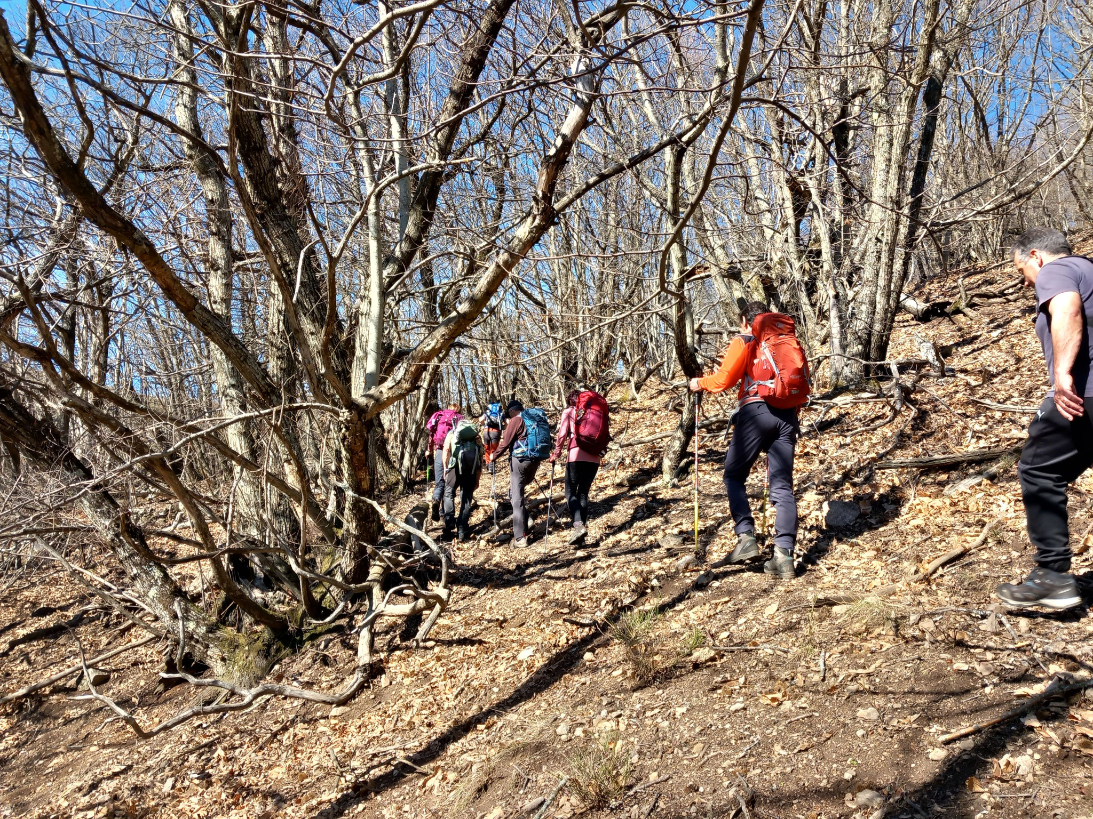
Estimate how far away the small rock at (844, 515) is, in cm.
583.2
